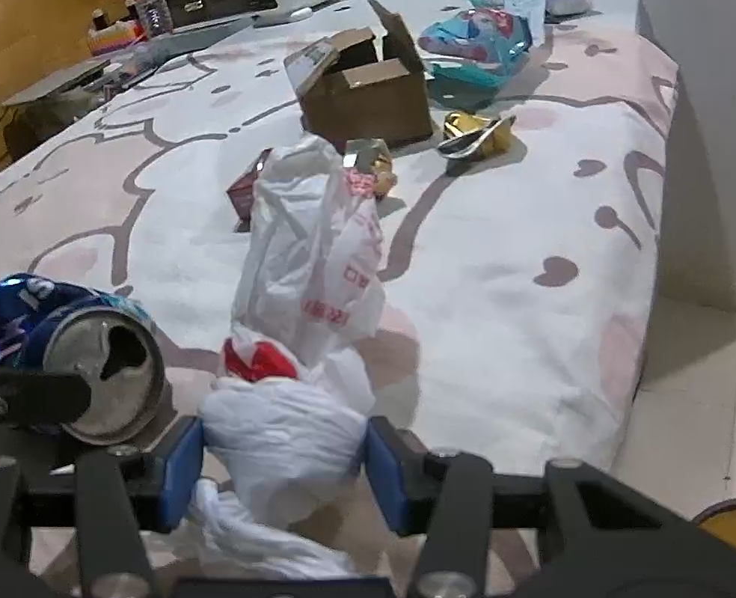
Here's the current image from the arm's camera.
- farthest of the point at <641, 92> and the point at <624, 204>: The point at <641, 92>
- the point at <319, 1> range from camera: 90.7 centimeters
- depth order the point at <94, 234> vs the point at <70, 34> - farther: The point at <70, 34>
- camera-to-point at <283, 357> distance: 13.6 centimeters
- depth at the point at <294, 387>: 13.0 centimeters
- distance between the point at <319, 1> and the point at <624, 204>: 82.9 centimeters
